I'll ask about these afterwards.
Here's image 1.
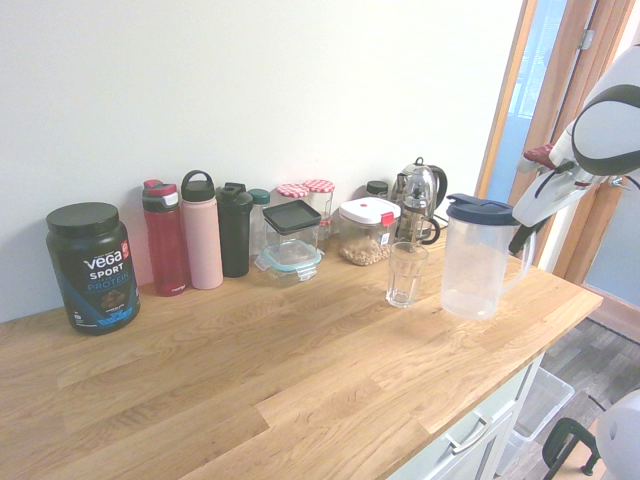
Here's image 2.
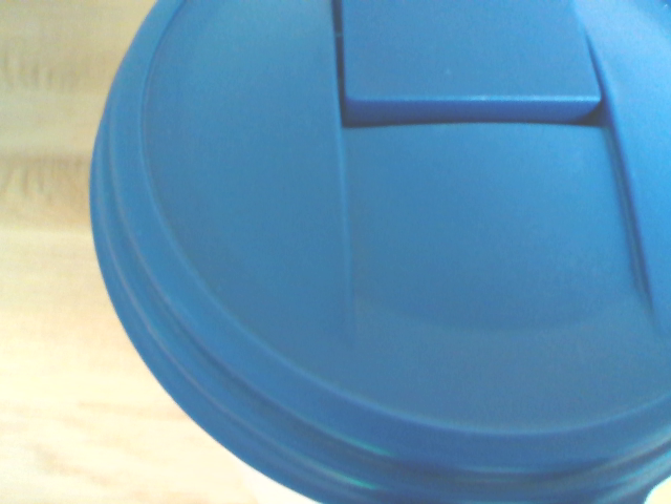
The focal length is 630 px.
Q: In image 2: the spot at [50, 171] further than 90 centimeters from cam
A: no
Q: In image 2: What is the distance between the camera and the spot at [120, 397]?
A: 36.4 centimeters
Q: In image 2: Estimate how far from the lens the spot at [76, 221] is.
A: 40.2 centimeters
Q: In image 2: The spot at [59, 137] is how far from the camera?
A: 42.2 centimeters
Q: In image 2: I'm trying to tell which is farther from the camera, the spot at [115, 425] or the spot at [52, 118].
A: the spot at [52, 118]
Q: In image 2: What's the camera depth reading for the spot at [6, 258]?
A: 39.0 centimeters
